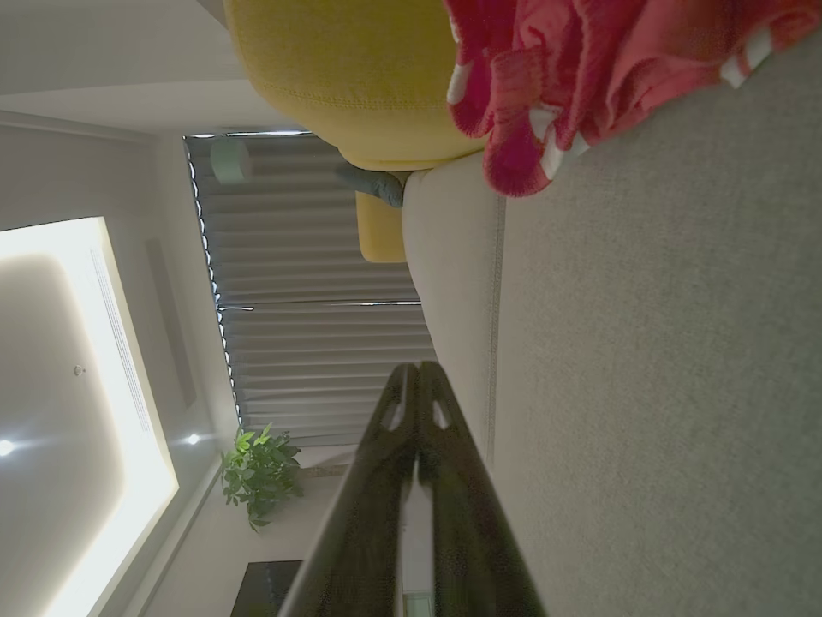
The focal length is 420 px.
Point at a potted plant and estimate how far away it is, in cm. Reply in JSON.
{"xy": [259, 472], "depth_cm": 349.5}
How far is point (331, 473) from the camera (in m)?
3.815
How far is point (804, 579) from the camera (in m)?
0.117
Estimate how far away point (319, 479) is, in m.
3.914
